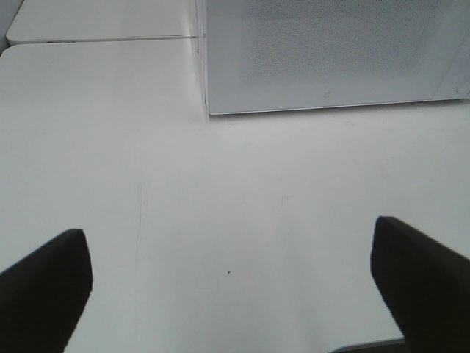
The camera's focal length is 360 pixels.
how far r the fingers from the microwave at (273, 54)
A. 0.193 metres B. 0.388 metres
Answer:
B. 0.388 metres
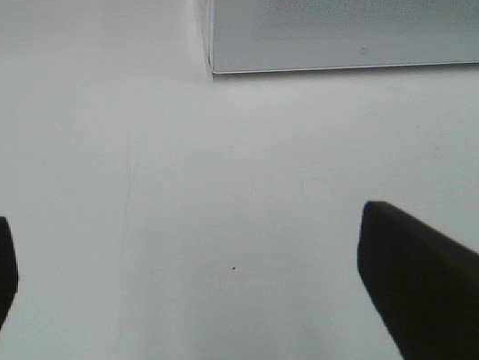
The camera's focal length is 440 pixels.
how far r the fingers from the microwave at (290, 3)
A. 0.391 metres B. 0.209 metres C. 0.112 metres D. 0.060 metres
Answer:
A. 0.391 metres
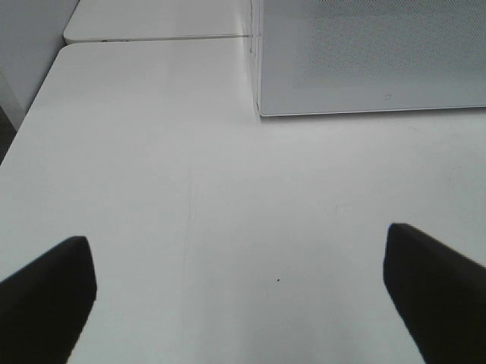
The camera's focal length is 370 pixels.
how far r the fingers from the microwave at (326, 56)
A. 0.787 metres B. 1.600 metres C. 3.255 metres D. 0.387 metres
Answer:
D. 0.387 metres
